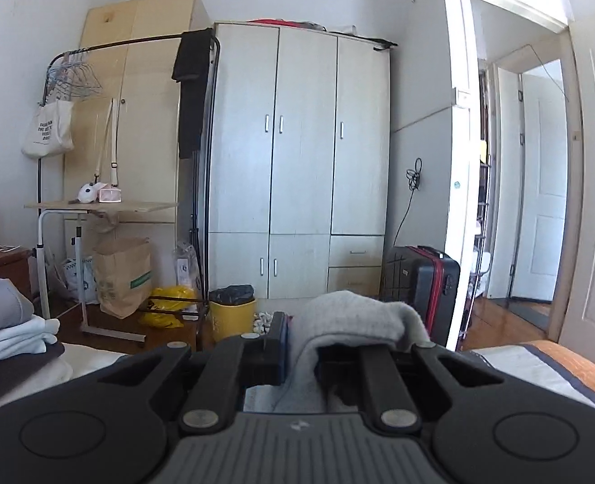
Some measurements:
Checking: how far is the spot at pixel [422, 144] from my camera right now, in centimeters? 156.5 centimeters
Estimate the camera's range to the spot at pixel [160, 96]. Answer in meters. 1.704 meters
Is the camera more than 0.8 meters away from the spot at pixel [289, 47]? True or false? true
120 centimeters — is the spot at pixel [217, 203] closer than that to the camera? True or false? false
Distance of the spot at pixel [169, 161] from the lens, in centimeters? 177.3 centimeters
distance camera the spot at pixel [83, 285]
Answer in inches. 55.4 inches
